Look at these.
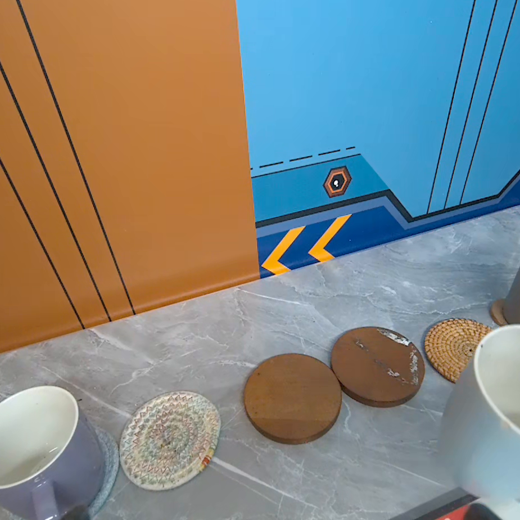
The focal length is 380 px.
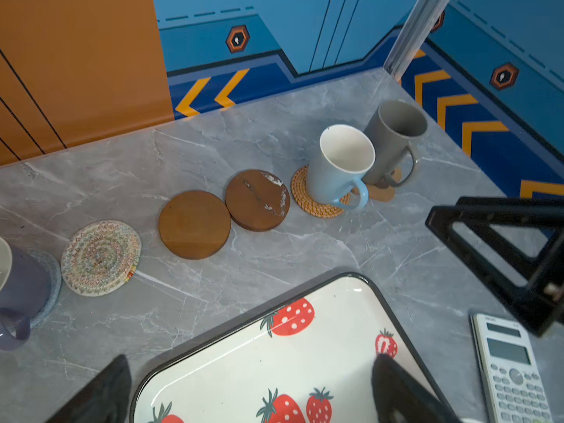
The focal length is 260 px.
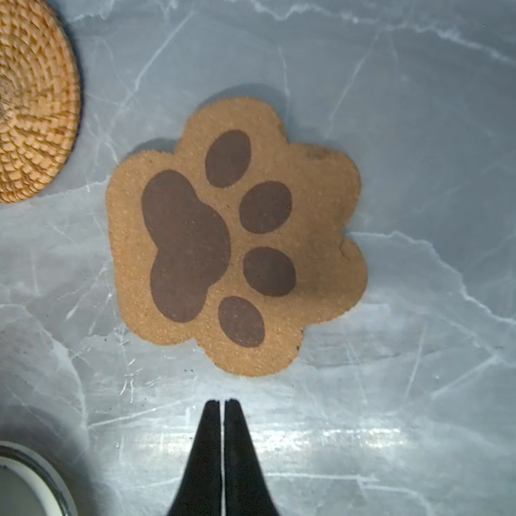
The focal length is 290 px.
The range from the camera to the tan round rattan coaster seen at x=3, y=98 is 16 centimeters.
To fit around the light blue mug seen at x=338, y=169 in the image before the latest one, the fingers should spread 8 centimeters.
